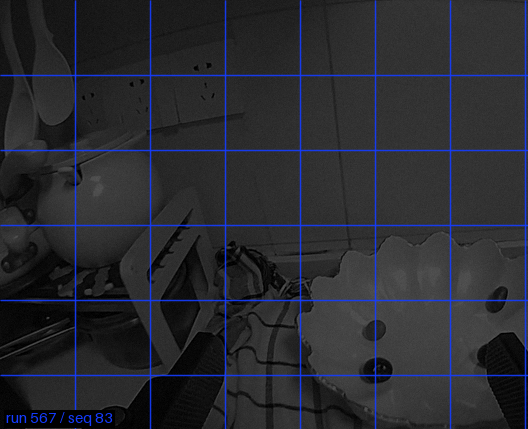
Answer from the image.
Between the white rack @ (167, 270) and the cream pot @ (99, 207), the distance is 9.8 centimetres.
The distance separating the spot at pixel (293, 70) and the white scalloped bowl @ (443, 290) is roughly 31.9 centimetres.
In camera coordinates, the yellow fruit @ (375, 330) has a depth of 40.7 centimetres.
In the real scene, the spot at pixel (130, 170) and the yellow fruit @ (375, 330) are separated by 31.8 centimetres, point to point.
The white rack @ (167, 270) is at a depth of 40.7 centimetres.
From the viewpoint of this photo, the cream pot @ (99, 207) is 38.9 centimetres away.
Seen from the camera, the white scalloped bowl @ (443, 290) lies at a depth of 44.2 centimetres.
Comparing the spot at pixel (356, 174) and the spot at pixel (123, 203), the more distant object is the spot at pixel (356, 174).
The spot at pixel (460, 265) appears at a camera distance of 44.4 centimetres.
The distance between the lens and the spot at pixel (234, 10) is 41.4 centimetres.
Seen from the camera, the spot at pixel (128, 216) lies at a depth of 40.9 centimetres.
